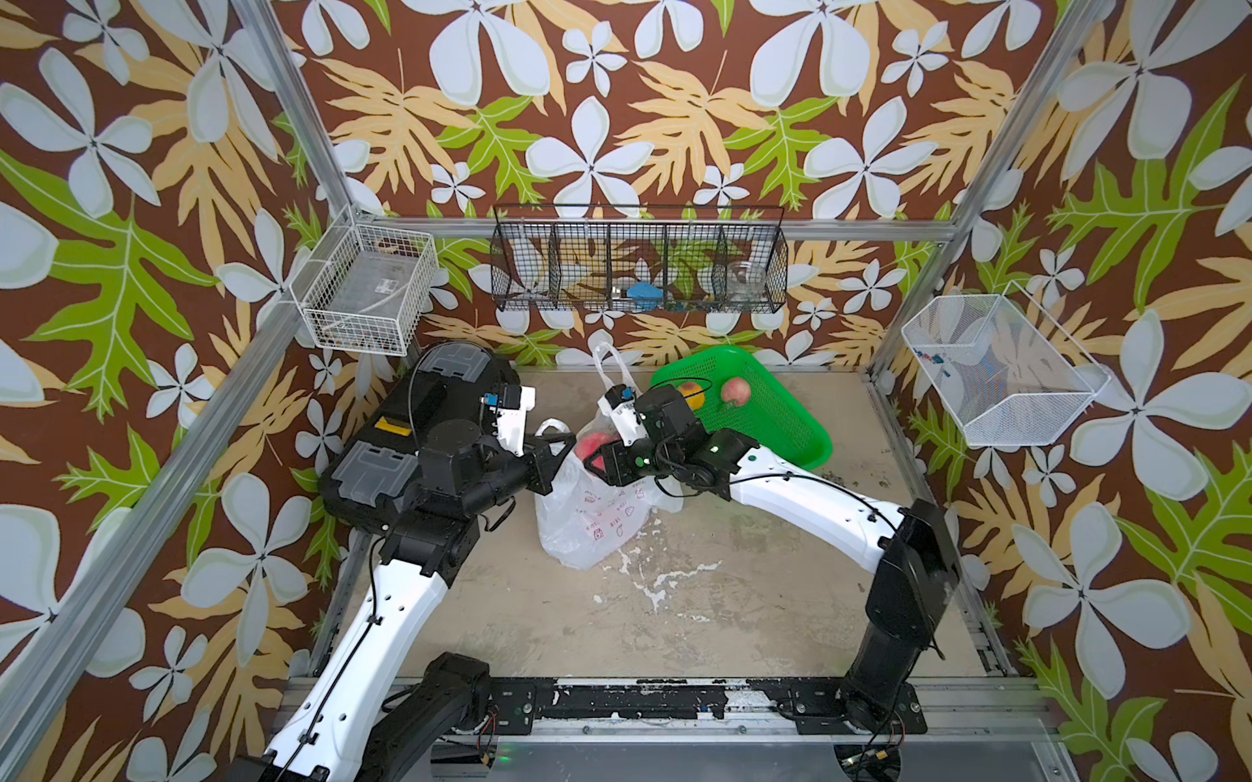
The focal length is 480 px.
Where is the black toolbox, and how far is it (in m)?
(454, 379), 0.969 m
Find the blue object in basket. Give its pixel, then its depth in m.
(645, 296), 0.962 m
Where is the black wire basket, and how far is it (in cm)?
(581, 258), 98.7 cm
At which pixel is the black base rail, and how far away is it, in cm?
(813, 705), 75.6 cm
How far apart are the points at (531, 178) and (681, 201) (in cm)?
28.6
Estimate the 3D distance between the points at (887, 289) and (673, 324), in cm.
49.0
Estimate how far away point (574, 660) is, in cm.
81.0
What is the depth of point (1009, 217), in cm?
83.5
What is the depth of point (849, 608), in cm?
85.8
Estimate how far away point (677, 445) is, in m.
0.623
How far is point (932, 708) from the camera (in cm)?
77.1
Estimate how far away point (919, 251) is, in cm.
101.2
